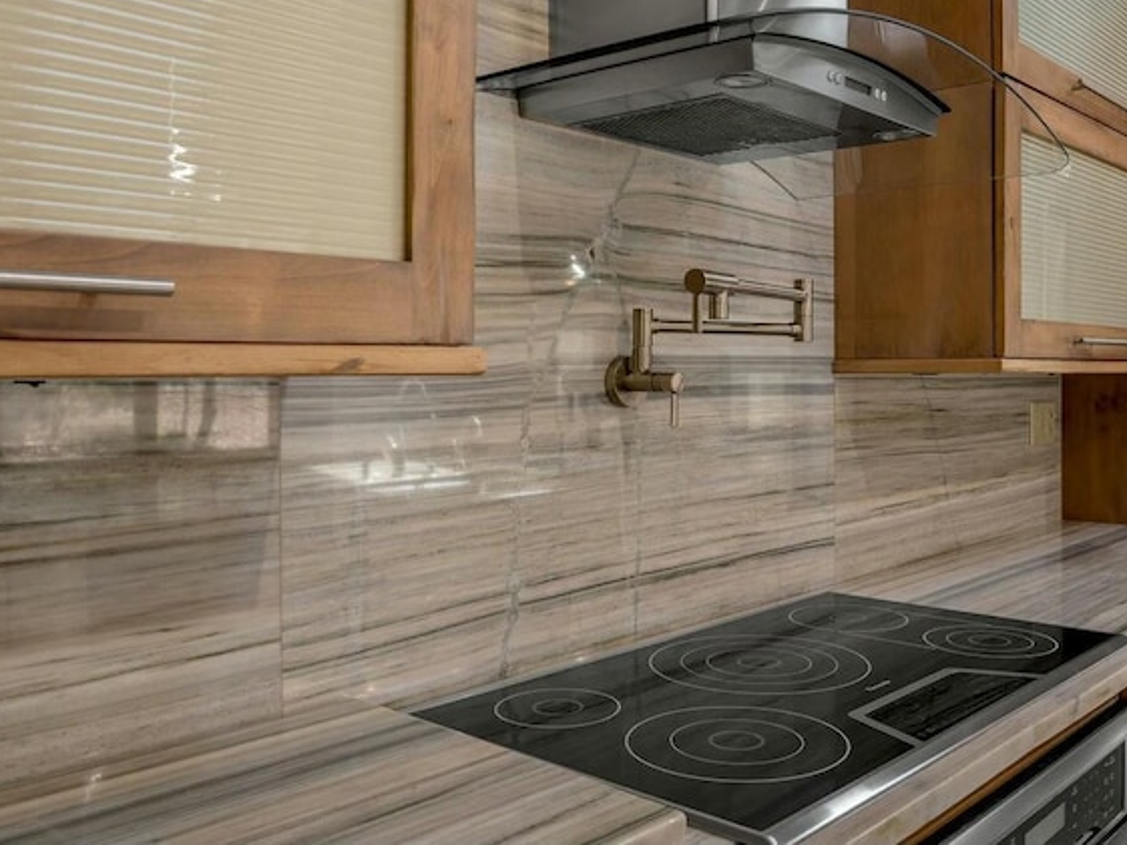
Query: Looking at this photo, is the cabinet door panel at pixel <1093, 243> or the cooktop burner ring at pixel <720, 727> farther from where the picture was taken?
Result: The cabinet door panel is the more distant one.
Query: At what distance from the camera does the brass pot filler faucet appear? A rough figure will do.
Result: It's about 2.3 m away.
